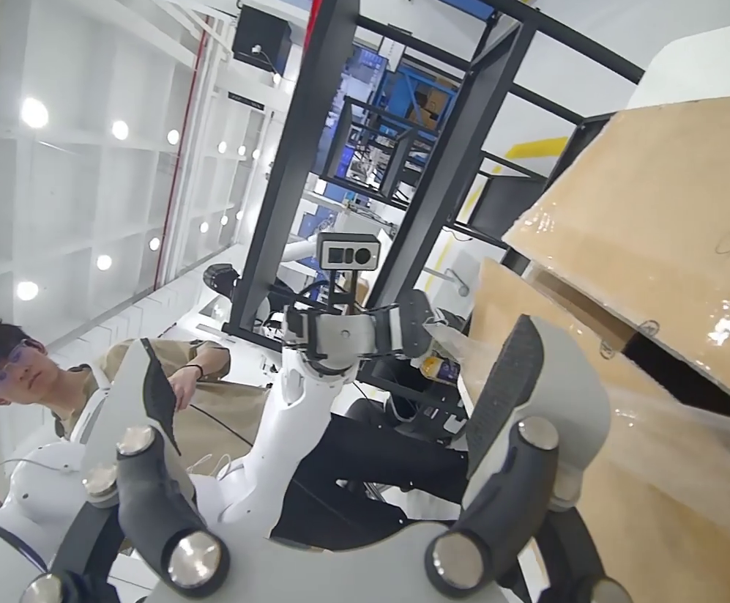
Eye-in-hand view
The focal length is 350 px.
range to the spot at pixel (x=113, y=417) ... 8.4 centimetres
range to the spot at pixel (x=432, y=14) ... 297.9 centimetres
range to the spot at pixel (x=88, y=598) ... 5.7 centimetres
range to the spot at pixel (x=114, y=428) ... 8.1 centimetres
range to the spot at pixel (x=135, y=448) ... 7.2 centimetres
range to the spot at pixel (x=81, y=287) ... 423.7 centimetres
